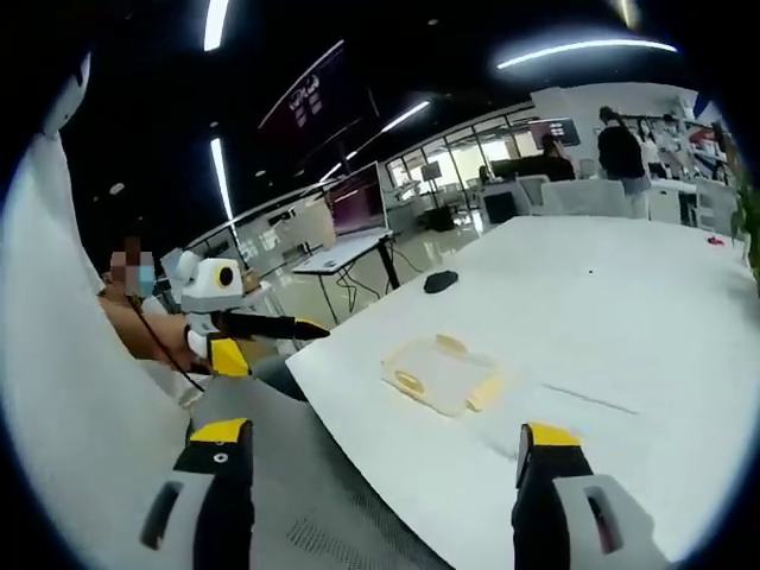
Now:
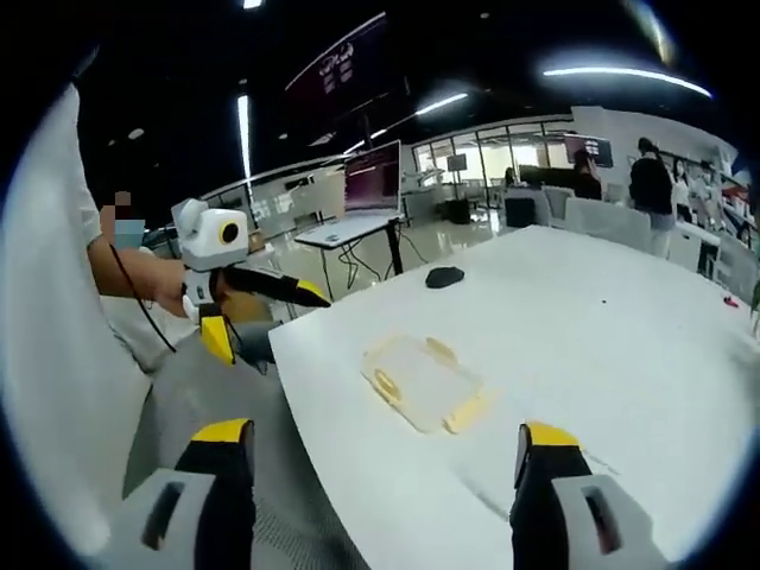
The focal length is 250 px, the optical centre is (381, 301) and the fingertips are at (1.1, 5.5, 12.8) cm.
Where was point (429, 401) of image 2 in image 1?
[450, 389]
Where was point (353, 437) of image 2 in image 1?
[387, 435]
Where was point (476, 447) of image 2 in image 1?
[500, 417]
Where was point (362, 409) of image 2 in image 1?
[390, 408]
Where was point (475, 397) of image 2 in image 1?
[490, 377]
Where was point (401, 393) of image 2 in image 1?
[423, 386]
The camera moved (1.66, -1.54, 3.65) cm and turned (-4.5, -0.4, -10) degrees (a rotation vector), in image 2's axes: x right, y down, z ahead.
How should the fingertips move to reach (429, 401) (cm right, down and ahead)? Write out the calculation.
Same point in image 1: (450, 389)
Lens distortion: small
Corrected for the turn = (450, 389) rotated by (4.5, 0.4, 10) degrees = (436, 378)
Disparity in y = 378 - 401 = -23 px
Pixels from centre = 378 - 301 = 77 px
Depth = (focal length × move down - pixels from centre × move ahead) / disparity = (250 × (-1.54) - 77 × 3.65) / (-23) = (-385 - 281.05) / (-23) = -666.05 / (-23) = 29.0 cm
Right of the camera ≈ 5.9 cm
Down from the camera ≈ 12.5 cm
From the fingertips = (right, down, depth) - fingertips = (5.9, 12.5, 29.0) - (1.1, 5.5, 12.8) = (4.8, 7.0, 16.2) cm
Is that point where the fingertips would close? no
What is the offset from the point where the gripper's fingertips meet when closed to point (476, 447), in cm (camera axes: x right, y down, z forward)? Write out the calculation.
Same point in image 1: (500, 417)
Lens distortion: too large to triangulate
Depth by eye ≈ 22.2 cm
Right of the camera ≈ 10.2 cm
Down from the camera ≈ 15.6 cm
From the fingertips = (right, down, depth) - fingertips = (10.2, 15.6, 22.2) - (1.1, 5.5, 12.8) = (9.1, 10.1, 9.4) cm
Is that point where the fingertips would close? no
